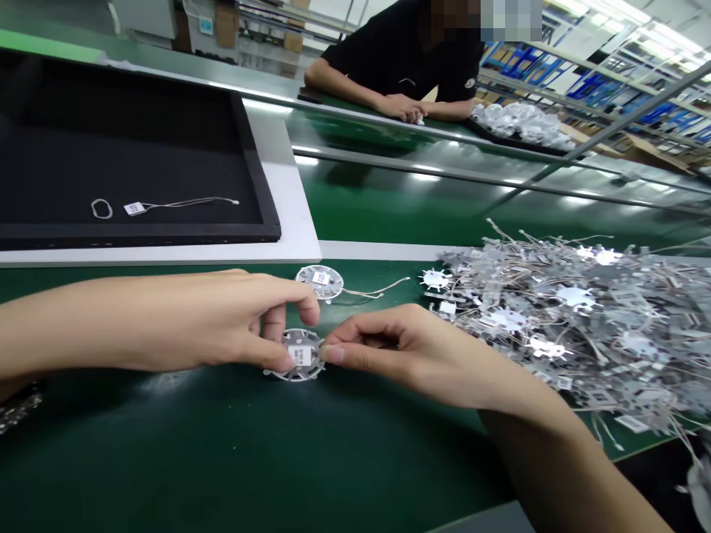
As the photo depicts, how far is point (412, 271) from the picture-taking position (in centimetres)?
34.4

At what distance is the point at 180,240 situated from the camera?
0.197 metres

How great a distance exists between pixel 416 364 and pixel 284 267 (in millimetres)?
190

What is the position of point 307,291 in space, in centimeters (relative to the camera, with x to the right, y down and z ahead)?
(-3.2, 2.2, 15.1)

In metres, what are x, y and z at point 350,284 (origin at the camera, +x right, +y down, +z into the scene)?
(-0.008, 0.029, 0.288)

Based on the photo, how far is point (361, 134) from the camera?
67.5cm

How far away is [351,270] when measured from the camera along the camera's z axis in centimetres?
30.6

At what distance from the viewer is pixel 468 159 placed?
1.188 metres

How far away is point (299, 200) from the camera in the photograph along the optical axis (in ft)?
1.018

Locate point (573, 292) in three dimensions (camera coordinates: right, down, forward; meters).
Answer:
(0.236, 0.038, 0.314)

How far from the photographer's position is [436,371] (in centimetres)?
14.2

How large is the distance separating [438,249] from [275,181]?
281mm

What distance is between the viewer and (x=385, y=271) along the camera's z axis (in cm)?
32.5

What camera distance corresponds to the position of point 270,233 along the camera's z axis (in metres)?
0.235
